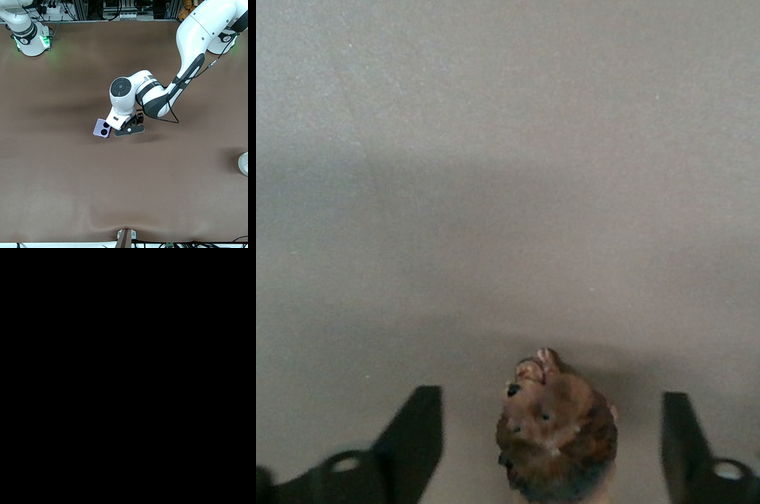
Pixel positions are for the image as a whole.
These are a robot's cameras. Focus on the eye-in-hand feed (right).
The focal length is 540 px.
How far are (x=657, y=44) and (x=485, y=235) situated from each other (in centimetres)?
9.0

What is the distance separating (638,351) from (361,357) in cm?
10.7

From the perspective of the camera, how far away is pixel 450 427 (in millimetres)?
214

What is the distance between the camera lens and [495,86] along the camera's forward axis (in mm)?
190

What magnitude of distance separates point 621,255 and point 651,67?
0.219 feet

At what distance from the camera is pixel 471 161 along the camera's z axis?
0.196m

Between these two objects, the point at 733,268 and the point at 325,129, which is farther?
the point at 325,129

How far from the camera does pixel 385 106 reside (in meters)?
0.200

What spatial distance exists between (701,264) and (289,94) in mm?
163

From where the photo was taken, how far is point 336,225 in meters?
0.211

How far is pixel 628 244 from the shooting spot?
7.38 inches

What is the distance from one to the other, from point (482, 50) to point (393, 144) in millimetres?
47

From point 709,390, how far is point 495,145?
0.118m

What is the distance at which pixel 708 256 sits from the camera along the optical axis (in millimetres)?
182

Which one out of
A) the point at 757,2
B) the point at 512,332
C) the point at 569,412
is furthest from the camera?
the point at 512,332

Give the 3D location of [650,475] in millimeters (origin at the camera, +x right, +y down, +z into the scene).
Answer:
(54, 84, 197)

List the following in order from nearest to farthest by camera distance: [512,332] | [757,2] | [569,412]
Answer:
[569,412] < [757,2] < [512,332]

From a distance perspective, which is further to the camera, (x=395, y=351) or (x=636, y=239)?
(x=395, y=351)

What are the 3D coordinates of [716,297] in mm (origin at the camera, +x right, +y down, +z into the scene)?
(74, 16, 183)

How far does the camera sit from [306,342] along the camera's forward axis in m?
0.222

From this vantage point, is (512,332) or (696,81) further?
(512,332)

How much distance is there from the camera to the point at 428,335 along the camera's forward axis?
0.210m

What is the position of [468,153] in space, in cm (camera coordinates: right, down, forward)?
(-1.4, -3.6, 19.6)
